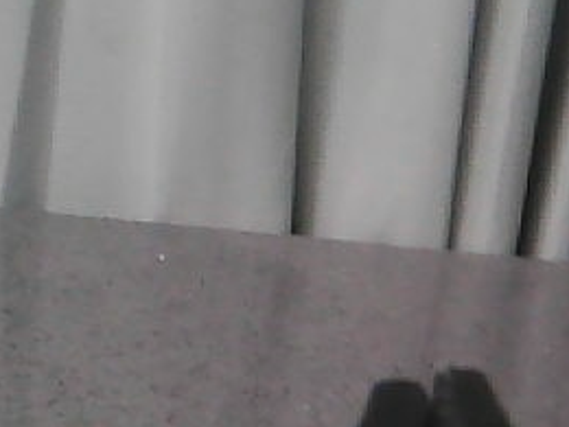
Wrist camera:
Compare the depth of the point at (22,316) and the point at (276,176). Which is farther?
the point at (276,176)
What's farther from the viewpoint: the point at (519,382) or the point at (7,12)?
the point at (7,12)
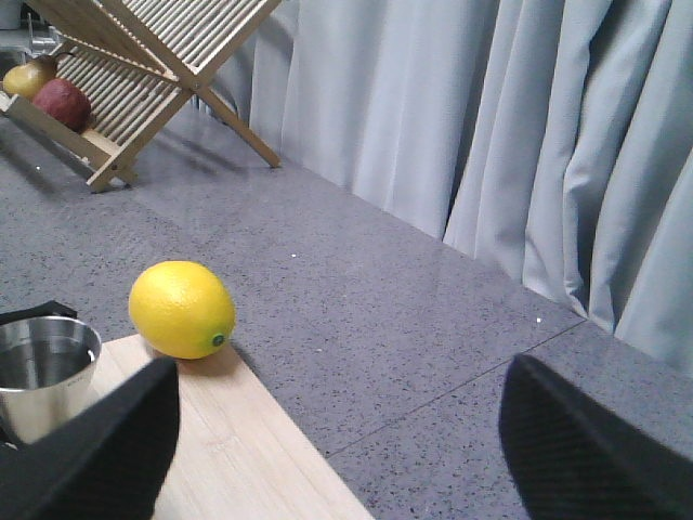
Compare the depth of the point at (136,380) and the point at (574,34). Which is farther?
the point at (574,34)
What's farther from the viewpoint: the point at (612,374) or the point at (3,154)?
the point at (3,154)
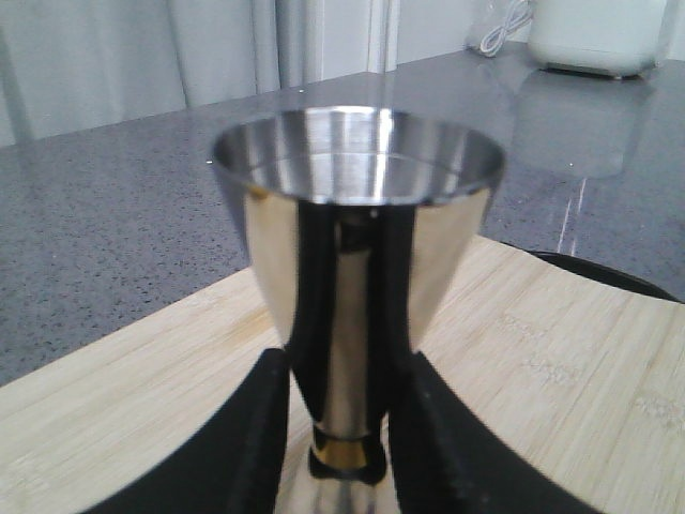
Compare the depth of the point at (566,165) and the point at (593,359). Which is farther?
the point at (566,165)
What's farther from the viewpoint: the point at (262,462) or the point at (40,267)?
the point at (40,267)
